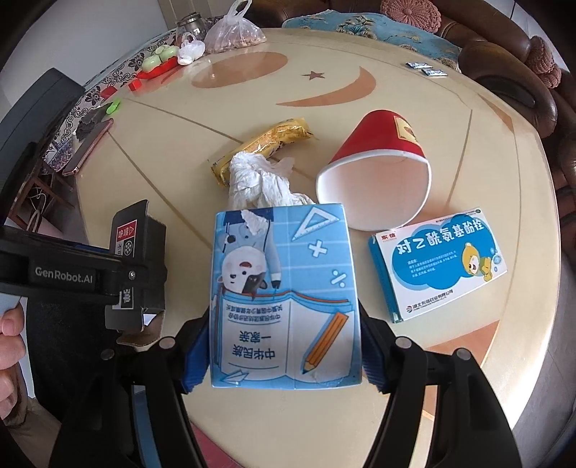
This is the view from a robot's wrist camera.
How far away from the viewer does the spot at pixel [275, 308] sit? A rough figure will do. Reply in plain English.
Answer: The depth of the spot at pixel [275, 308] is 84 mm.
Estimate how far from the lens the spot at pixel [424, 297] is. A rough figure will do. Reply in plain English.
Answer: The spot at pixel [424, 297] lies at roughly 116 mm from the camera.
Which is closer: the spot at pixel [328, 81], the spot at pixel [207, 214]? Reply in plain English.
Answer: Weighing the spot at pixel [328, 81] against the spot at pixel [207, 214] for camera distance, the nearer is the spot at pixel [207, 214].
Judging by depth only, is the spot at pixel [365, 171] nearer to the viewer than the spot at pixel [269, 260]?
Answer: No
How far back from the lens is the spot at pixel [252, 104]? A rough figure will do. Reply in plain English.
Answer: The range from the camera to the spot at pixel [252, 104] is 253 mm.
